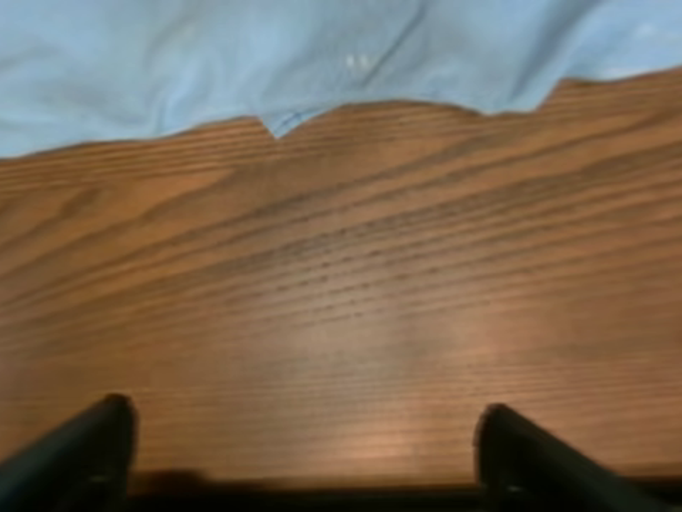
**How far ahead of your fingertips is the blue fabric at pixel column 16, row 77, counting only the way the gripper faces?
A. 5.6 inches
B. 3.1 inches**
A. 5.6 inches

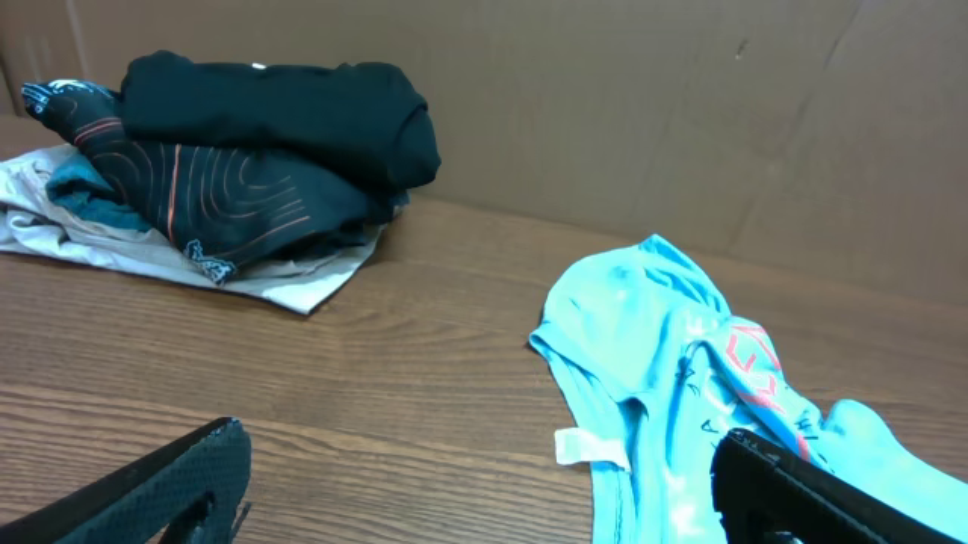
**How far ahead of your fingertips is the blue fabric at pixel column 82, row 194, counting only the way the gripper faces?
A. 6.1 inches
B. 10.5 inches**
B. 10.5 inches

